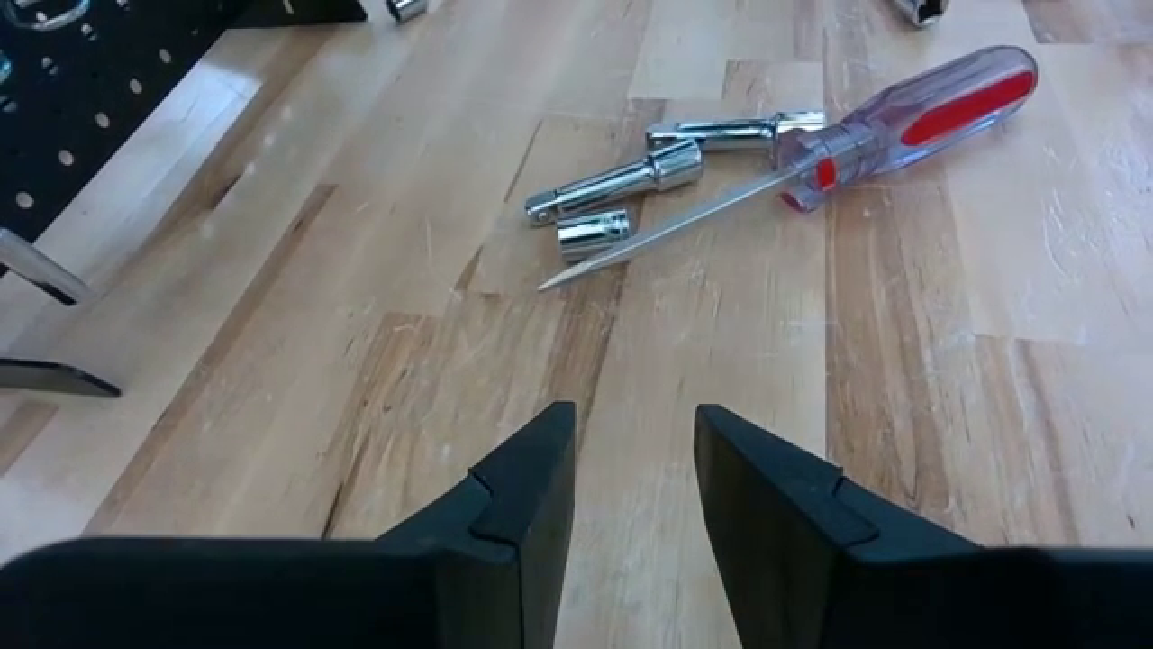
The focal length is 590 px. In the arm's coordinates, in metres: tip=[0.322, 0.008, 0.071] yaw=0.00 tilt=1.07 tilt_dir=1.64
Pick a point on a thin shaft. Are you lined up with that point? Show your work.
Thin shaft: pixel (678, 224)
Spot straight below the gripper: (650, 553)
Error right in the image ~ 0.020 m
Error up in the image ~ 0.118 m
Image right, in the arm's axes = (cos(yaw), sin(yaw)) = (cos(0.00), sin(0.00)) = (1.000, 0.000)
Image up, in the arm's axes = (-sin(yaw), cos(yaw)) = (0.000, 1.000)
Move = error right * image right + error up * image up = 0.020 * (1.000, 0.000) + 0.118 * (0.000, 1.000) = (0.020, 0.118) m
Target = tip + move = (0.322, 0.008) + (0.020, 0.118) = (0.342, 0.126) m
Distance to move = sqrt(0.020**2 + 0.118**2) = 0.120 m
Lined up (within 0.02 m)? 0.120 >= 0.02, so no
